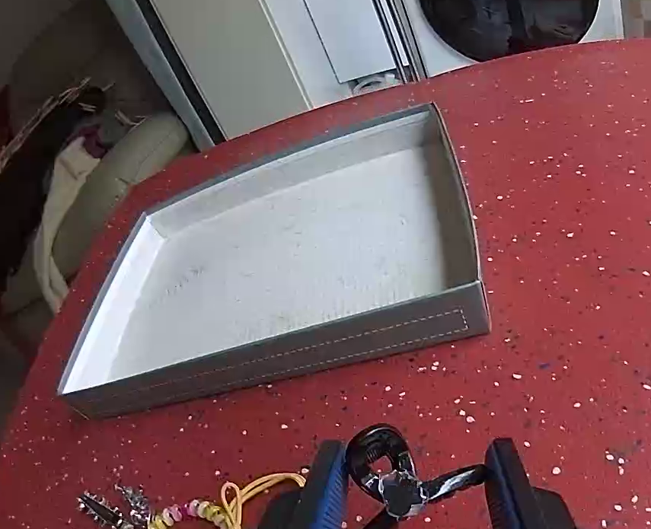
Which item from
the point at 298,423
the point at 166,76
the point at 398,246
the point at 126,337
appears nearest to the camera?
the point at 298,423

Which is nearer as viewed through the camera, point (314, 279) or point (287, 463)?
point (287, 463)

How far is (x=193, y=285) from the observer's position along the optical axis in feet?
1.169

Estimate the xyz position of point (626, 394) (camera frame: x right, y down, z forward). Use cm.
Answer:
(12.6, 5.2, 16.2)

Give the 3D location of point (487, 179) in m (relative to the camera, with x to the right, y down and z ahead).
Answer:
(0.109, -0.061, 0.307)

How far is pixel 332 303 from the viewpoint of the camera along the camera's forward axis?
273 millimetres

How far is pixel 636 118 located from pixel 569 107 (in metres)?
0.060

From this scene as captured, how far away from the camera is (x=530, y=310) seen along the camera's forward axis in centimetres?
21.6

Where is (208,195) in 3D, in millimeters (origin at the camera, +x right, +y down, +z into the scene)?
(-108, -64, 420)

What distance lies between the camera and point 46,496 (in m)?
0.277

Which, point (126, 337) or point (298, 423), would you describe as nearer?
point (298, 423)

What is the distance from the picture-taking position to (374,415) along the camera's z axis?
0.692ft

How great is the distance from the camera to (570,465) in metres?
0.153

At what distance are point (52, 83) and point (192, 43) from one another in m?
0.818

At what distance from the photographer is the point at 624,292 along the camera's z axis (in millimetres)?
197

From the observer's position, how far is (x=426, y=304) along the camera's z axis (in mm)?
203

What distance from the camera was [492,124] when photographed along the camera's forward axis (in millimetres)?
361

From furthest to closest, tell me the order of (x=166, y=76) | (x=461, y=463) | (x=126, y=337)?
(x=166, y=76), (x=126, y=337), (x=461, y=463)

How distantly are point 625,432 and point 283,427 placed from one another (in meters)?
0.163

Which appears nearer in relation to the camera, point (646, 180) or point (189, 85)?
point (646, 180)

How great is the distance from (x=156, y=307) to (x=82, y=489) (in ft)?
0.502

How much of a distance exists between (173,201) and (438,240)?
265mm

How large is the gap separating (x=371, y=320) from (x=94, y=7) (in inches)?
67.82
